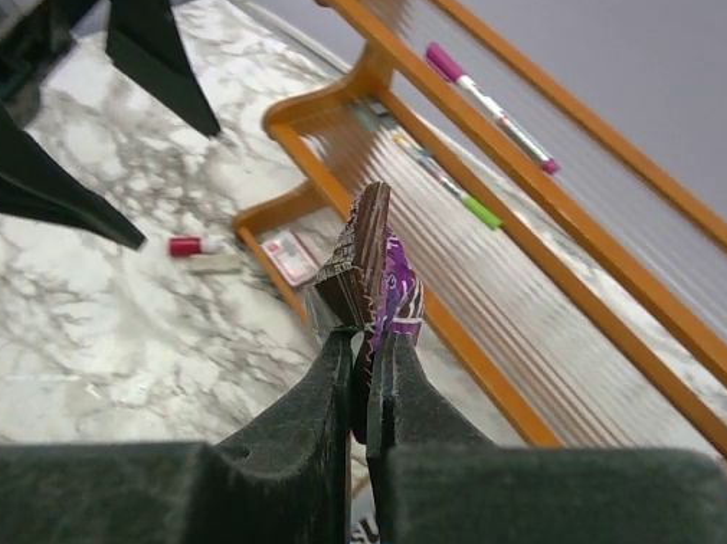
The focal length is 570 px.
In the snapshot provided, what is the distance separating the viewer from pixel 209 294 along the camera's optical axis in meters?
0.614

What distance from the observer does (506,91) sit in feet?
1.356

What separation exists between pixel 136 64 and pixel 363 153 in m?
0.273

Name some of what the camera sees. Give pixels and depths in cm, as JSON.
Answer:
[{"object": "pink marker", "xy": [487, 104], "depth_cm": 38.8}, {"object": "green marker", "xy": [459, 193], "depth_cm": 52.2}, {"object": "held snack", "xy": [373, 258], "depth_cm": 12.8}]

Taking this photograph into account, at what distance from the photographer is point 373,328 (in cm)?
12.8

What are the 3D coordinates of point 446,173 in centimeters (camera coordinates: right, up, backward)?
(8.1, 9.5, -54.3)

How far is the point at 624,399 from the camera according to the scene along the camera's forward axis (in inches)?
23.91

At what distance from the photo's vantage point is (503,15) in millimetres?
672

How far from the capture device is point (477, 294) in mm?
661

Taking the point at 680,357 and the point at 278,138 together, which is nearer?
the point at 278,138

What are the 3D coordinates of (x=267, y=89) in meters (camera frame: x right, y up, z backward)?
(-0.138, 0.263, -0.825)

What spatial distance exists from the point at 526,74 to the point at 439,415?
0.394 meters

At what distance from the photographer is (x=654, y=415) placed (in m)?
0.600

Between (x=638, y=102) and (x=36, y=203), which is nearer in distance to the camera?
(x=36, y=203)

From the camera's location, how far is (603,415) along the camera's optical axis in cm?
59.0

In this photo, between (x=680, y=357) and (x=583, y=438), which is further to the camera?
(x=680, y=357)

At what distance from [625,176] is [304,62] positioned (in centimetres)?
62.4

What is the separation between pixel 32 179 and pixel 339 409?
0.218 metres
